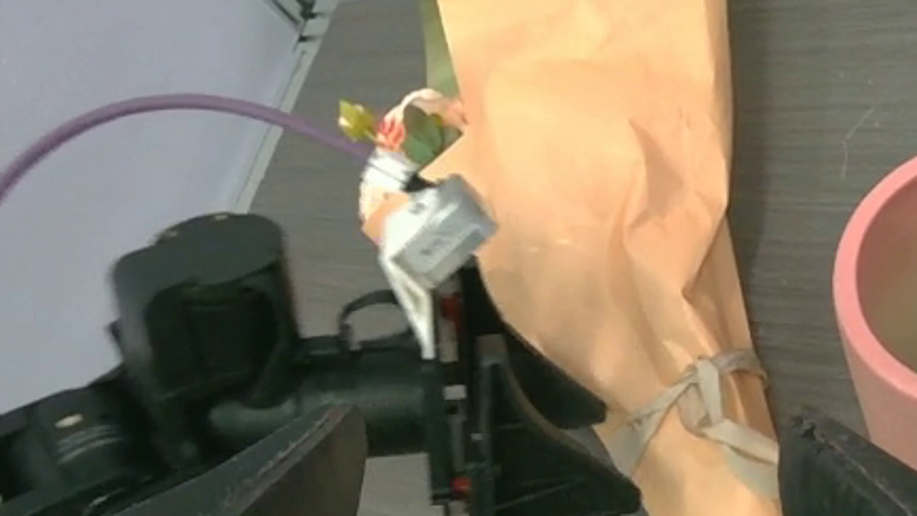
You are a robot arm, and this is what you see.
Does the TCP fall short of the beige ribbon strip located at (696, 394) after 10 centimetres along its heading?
Yes.
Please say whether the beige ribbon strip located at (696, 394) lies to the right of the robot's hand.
Yes.
